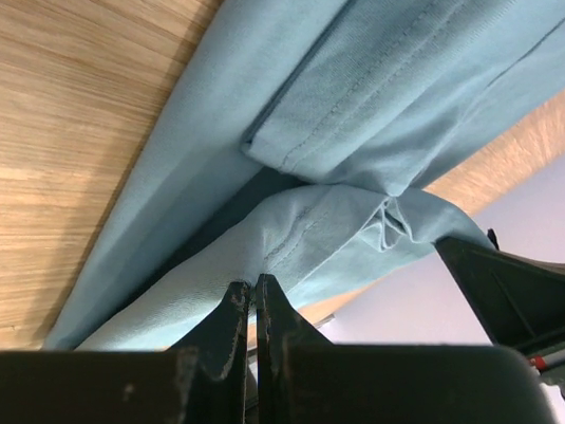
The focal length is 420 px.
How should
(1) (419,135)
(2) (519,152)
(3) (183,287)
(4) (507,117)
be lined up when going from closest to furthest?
(3) (183,287) → (1) (419,135) → (4) (507,117) → (2) (519,152)

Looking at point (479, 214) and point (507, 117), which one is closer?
point (507, 117)

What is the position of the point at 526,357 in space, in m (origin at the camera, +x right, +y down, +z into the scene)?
(0.151, 0.090, 0.259)

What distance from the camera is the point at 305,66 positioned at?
0.13 m

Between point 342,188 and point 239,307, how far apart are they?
0.325ft

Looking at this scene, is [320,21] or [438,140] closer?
[320,21]

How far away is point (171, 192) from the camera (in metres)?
0.16

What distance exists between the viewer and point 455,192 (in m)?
0.47

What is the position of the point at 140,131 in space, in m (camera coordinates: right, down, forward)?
(-0.046, -0.026, 0.132)

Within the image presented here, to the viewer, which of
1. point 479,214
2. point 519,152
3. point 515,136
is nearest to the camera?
point 515,136

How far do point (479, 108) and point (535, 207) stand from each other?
537 mm

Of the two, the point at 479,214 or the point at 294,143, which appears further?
the point at 479,214

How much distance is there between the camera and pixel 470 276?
11.10 inches

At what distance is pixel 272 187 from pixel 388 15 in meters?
0.09

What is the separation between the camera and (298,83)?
13.7 centimetres

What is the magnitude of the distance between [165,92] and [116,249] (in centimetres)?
7.7

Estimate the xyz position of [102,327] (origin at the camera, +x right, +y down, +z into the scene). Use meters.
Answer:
(-0.090, 0.057, 0.201)

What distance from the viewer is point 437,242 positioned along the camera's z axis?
0.29m

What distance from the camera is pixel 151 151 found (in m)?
0.14

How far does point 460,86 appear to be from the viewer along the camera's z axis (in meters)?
0.20

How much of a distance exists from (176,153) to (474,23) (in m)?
0.10

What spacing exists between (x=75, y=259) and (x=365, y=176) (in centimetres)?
13.4

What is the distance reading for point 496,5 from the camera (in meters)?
0.12
